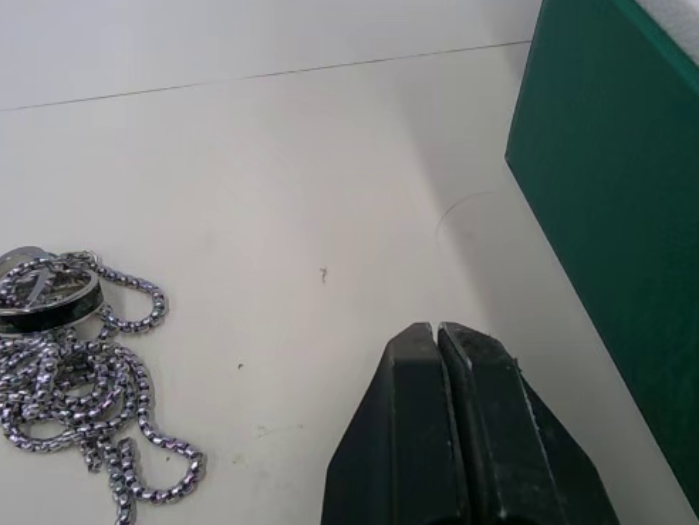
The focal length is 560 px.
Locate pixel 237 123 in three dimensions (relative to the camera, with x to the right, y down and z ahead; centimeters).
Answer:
(-3.2, -4.0, 16.4)

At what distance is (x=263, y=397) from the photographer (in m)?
0.11

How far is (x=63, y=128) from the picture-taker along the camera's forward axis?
0.543 feet

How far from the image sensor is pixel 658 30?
8.3cm

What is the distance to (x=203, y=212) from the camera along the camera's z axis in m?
0.14

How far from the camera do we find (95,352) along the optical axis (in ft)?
0.38

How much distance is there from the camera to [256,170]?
152 millimetres

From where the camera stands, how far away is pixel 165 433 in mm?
108

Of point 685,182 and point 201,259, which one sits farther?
point 201,259

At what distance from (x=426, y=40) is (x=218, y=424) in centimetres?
14.2

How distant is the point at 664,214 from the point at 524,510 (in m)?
0.06

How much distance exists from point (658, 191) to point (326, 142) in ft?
0.30

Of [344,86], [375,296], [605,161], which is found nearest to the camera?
[605,161]

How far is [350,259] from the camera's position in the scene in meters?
0.13

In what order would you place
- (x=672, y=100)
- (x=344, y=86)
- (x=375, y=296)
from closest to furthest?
(x=672, y=100) → (x=375, y=296) → (x=344, y=86)

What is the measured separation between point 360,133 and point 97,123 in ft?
0.25

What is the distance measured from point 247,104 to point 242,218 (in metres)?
0.05

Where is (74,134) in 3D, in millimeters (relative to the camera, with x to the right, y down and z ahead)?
(-78, -36, 164)

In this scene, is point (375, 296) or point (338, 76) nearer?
point (375, 296)

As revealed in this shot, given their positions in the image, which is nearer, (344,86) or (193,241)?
(193,241)

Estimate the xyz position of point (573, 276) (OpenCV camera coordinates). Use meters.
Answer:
(0.051, 0.003, 0.125)

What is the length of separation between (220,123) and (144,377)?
0.264 feet

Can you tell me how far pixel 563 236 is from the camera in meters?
0.12
